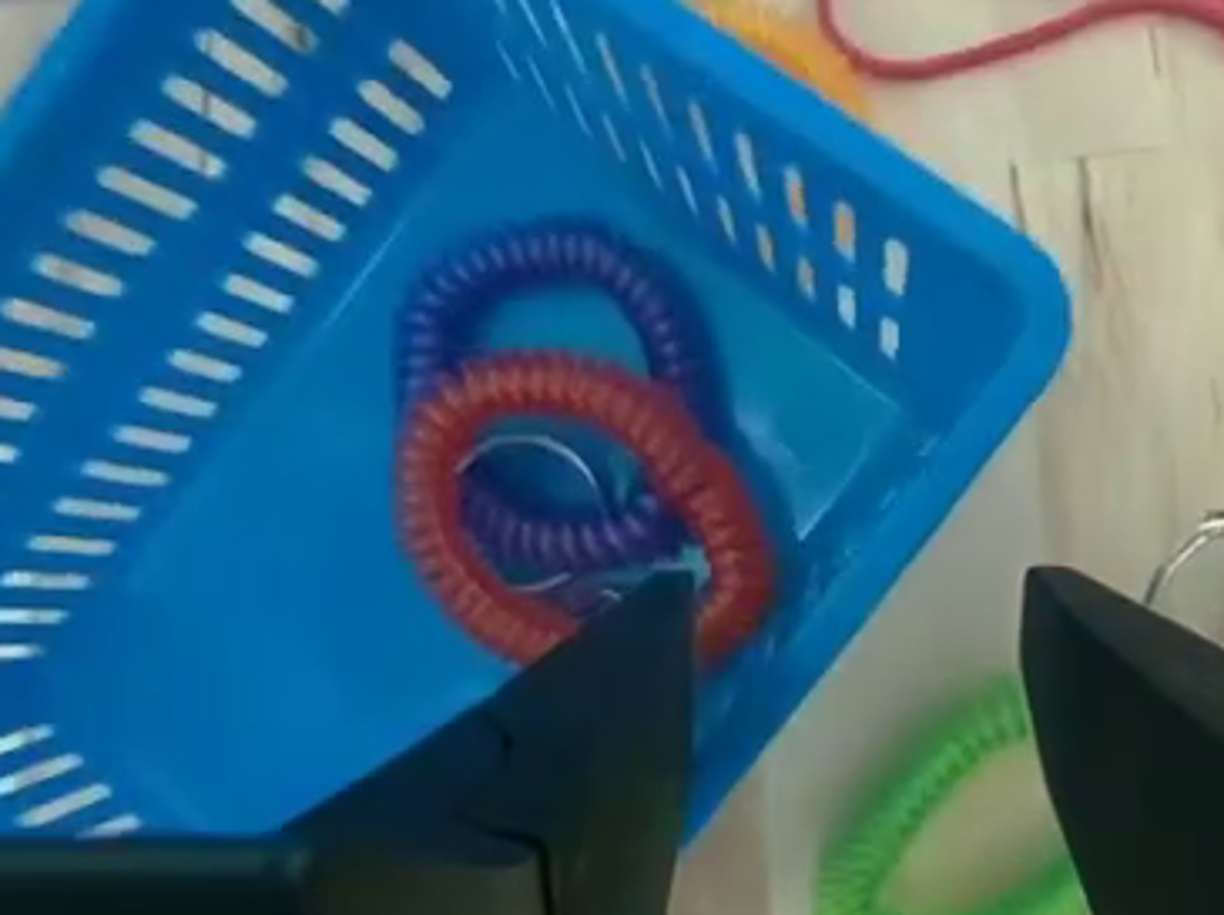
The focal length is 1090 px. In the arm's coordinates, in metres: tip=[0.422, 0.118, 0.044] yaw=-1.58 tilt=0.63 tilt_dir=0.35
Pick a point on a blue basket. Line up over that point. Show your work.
Blue basket: pixel (98, 383)
Spot straight below the gripper: (931, 637)
Offset right in the picture ~ -0.115 m
Offset up in the picture ~ 0.036 m
Picture right, in the arm's axes = (cos(yaw), sin(yaw)) = (cos(-1.58), sin(-1.58)) = (-0.009, -1.000)
Picture up, in the arm's axes = (-sin(yaw), cos(yaw)) = (1.000, -0.009)
Move = offset right * picture right + offset up * picture up = -0.115 * (-0.009, -1.000) + 0.036 * (1.000, -0.009) = (0.037, 0.115) m
Target = tip + move = (0.422, 0.118) + (0.037, 0.115) = (0.459, 0.233) m
Length of the move = sqrt(0.037**2 + 0.115**2) = 0.121 m
Lined up before moving (within 0.02 m)? 0.121 >= 0.02, so no
